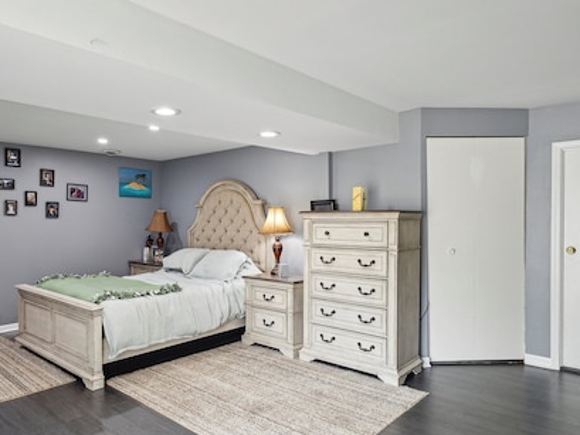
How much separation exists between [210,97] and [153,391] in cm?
221

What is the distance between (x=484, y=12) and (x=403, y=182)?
198cm

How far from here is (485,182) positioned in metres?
3.99

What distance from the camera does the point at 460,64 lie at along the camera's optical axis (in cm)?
290

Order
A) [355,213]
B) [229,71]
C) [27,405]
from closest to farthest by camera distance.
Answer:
[229,71] → [27,405] → [355,213]

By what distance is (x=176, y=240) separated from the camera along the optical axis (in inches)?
250

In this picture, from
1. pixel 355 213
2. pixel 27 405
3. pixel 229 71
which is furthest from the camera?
pixel 355 213

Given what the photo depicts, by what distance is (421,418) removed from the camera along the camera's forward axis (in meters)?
2.89

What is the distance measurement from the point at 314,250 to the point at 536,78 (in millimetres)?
2101

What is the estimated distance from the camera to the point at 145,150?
18.5ft

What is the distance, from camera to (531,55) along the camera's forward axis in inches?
109

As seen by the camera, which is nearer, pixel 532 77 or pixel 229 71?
pixel 229 71

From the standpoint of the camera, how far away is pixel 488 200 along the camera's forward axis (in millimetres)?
3996

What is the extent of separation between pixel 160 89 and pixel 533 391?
11.2 feet

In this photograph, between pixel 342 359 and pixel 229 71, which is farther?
pixel 342 359

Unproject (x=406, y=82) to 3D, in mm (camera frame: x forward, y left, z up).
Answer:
(3247, -833, 973)

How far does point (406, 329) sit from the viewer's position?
12.0 ft

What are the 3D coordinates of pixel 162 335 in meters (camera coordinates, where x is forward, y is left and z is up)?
(3.75, 1.13, -1.04)

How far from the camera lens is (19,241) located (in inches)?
199

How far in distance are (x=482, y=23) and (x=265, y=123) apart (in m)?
1.51

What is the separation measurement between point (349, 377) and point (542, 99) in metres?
2.76

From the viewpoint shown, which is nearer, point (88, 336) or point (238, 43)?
point (238, 43)

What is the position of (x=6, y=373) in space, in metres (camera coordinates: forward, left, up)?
(3.52, 2.41, -1.33)
